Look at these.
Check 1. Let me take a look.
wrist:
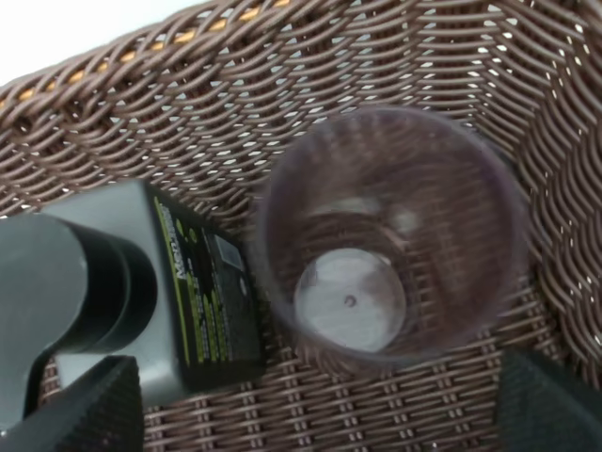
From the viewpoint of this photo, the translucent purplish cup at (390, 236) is 25.2 cm away.
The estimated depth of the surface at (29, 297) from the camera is 12.7 cm.
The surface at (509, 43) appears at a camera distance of 20.2 cm.
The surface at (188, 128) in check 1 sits 23.0 cm from the camera.
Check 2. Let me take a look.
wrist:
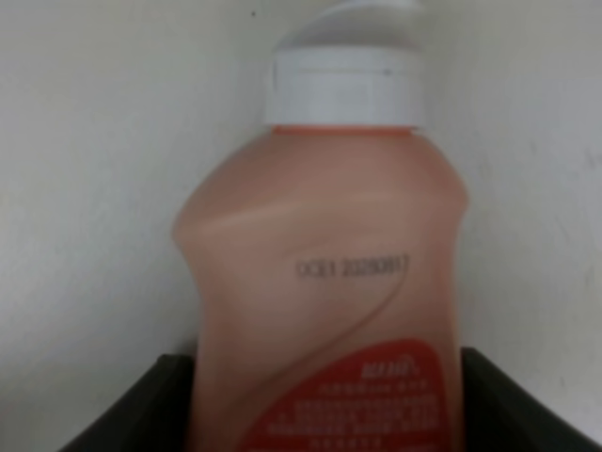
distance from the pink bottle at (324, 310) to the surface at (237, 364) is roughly 1.7 cm
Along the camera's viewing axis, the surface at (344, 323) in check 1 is 25.4 cm out.
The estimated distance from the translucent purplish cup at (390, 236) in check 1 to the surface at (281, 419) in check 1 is 9.4 cm.
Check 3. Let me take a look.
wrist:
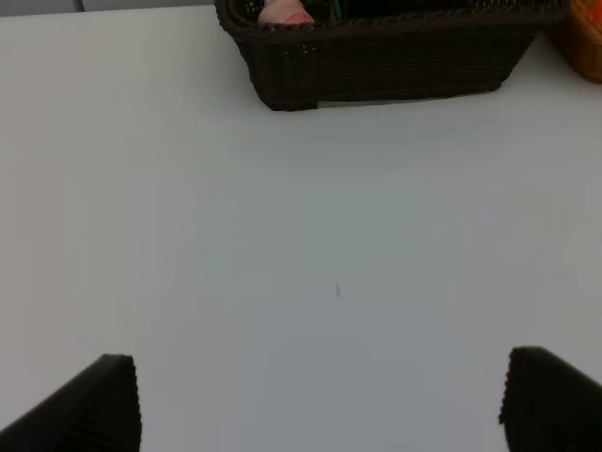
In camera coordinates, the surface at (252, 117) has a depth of 52.1 cm.
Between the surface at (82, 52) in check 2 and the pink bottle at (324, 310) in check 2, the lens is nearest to the pink bottle at (324, 310) in check 2.
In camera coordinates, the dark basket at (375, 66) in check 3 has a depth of 48.8 cm.
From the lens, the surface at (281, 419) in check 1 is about 25.5 cm away.
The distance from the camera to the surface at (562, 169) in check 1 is 20.8 cm.
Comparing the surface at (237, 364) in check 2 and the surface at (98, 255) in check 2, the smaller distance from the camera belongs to the surface at (237, 364) in check 2.
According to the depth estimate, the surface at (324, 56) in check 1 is 21.1 cm from the camera.
